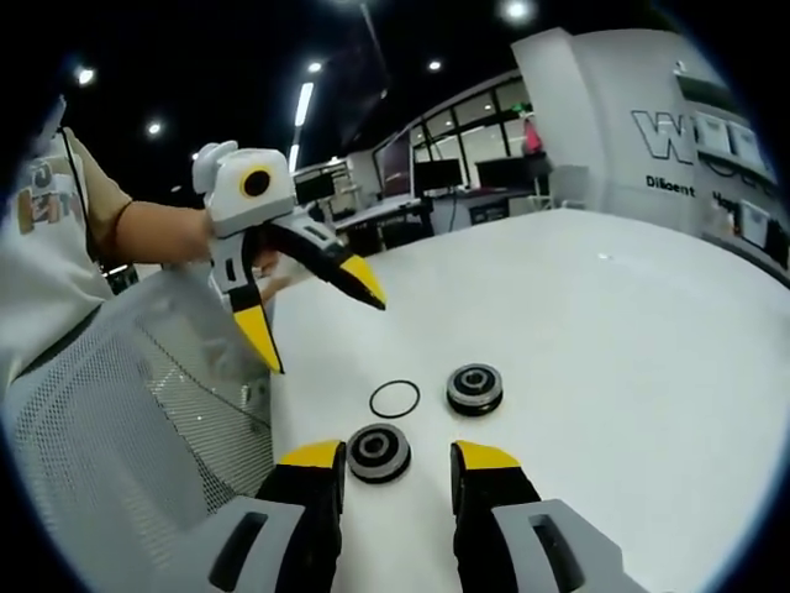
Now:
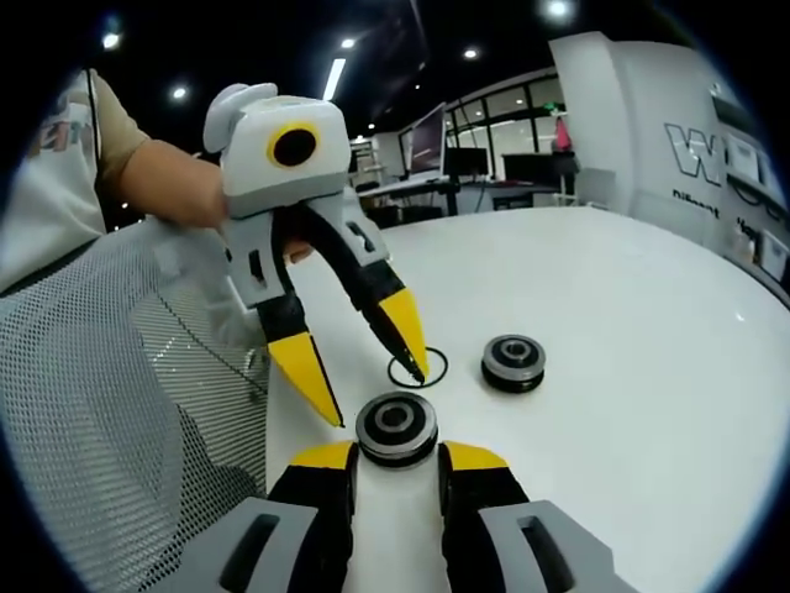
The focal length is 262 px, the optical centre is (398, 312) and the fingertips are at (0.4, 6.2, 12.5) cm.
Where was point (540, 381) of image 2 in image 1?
[499, 402]
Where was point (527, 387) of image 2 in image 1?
[487, 409]
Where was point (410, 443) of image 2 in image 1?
[388, 465]
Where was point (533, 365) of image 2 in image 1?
[491, 390]
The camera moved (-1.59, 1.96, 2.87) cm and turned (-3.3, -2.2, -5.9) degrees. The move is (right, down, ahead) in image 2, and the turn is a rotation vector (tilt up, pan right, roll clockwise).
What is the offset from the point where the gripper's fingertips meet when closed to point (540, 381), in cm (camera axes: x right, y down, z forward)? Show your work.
Same point in image 1: (499, 402)
Lens distortion: too large to triangulate
Estimated depth ≈ 14.4 cm
Right of the camera ≈ 8.9 cm
Down from the camera ≈ 4.3 cm
Offset = (right, down, depth) − fingertips = (8.9, 4.3, 14.4) − (0.4, 6.2, 12.5) = (8.5, -1.9, 1.9) cm
Between the fingers? no
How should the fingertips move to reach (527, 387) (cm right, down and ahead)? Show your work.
Same point in image 1: (487, 409)
Lens distortion: too large to triangulate
Estimated depth ≈ 14.2 cm
Right of the camera ≈ 7.9 cm
Down from the camera ≈ 4.6 cm
Offset = (right, down, depth) − fingertips = (7.9, 4.6, 14.2) − (0.4, 6.2, 12.5) = (7.5, -1.6, 1.7) cm
Between the fingers? no
